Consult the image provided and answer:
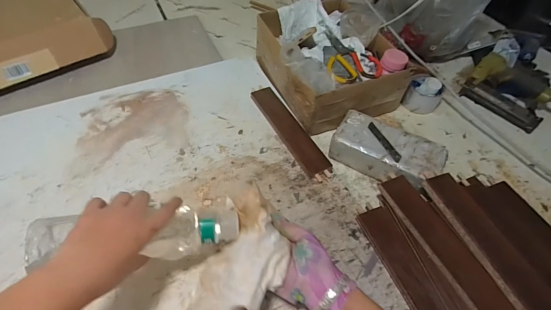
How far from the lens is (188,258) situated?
455 mm

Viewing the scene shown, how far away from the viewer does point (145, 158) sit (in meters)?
0.570

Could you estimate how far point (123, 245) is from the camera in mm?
297

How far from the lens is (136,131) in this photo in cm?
61.6

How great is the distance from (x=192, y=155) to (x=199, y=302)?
0.917 feet

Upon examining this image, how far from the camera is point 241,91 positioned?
0.691 metres

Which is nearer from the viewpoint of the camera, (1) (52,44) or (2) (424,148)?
(2) (424,148)

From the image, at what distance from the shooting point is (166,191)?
0.527m

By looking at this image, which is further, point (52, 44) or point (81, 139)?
point (52, 44)

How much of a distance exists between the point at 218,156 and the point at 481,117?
0.638 meters

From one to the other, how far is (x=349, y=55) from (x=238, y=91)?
264 millimetres

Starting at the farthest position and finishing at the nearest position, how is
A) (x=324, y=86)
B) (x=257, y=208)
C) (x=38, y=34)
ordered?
(x=38, y=34) → (x=324, y=86) → (x=257, y=208)

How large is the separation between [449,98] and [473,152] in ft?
0.568

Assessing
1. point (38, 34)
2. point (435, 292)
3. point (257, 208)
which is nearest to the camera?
point (257, 208)

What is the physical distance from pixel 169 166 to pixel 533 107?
0.832 m

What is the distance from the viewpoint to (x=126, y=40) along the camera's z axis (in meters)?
0.806

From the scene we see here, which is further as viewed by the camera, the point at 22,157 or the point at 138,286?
the point at 22,157

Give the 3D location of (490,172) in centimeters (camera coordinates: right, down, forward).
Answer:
(44.9, 3.7, 61.1)

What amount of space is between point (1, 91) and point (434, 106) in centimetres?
98.4

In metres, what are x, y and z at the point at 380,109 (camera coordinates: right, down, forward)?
(0.246, -0.108, 0.688)

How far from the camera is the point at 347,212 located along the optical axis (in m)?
0.522

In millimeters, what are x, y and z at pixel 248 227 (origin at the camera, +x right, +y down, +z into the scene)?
(-35, 94, 381)

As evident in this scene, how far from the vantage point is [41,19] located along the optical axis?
2.134 feet
